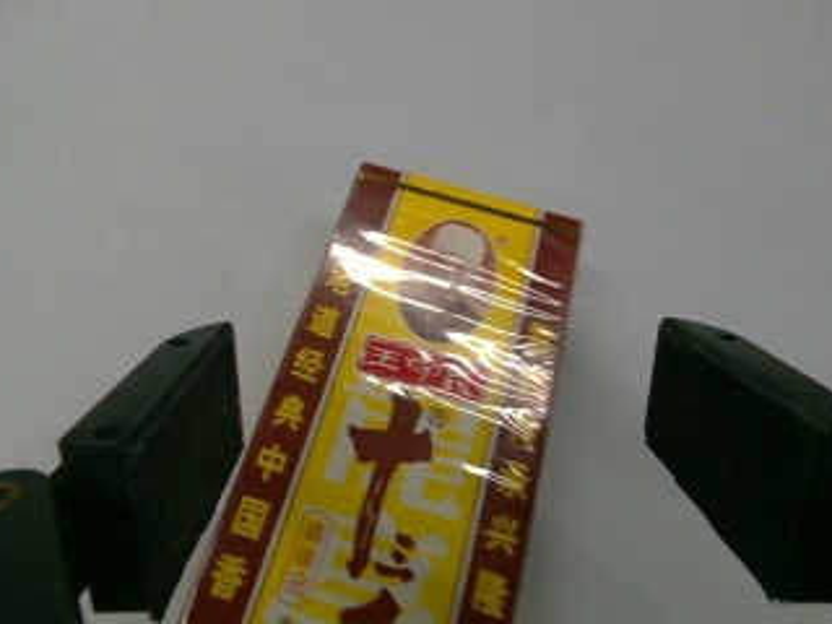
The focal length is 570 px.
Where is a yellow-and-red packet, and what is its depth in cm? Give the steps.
Location: (373, 529)
Edge pixels: (272, 390), (538, 462)
Size in the image = √((538 - 272)² + (462 - 390)²) = 276 px
True size ≈ 5.7 cm
Depth = focal length · true size / size in the image = 570 · 5.7 / 276 = 11.8 cm
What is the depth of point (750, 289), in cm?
17.9
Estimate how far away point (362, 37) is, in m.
0.209
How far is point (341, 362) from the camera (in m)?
0.123
